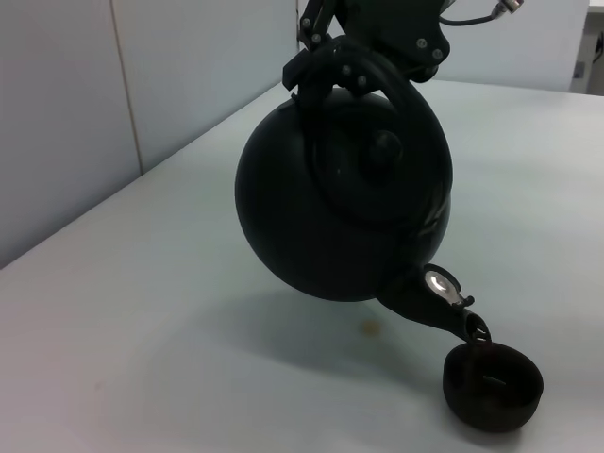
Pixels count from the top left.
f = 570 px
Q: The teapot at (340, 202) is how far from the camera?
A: 293 millimeters
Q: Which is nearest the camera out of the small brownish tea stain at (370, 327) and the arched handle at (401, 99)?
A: the arched handle
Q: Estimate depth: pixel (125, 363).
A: 370 millimeters
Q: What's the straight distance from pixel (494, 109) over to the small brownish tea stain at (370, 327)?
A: 462 millimeters
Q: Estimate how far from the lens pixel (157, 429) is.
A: 325 millimeters
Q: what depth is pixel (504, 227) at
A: 496 millimeters
